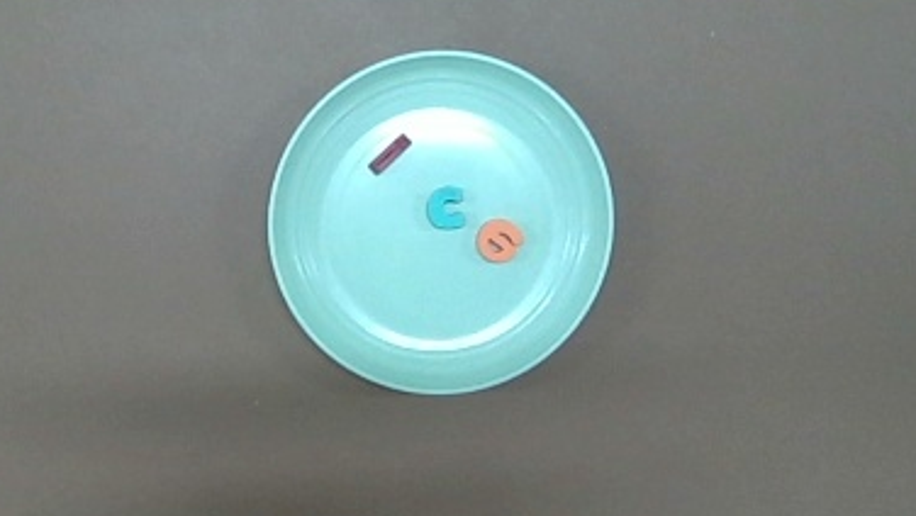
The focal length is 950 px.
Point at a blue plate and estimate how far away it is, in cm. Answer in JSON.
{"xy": [439, 144], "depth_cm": 55.0}
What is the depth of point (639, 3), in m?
0.541
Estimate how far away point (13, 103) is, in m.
0.556
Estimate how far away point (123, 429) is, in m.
0.586
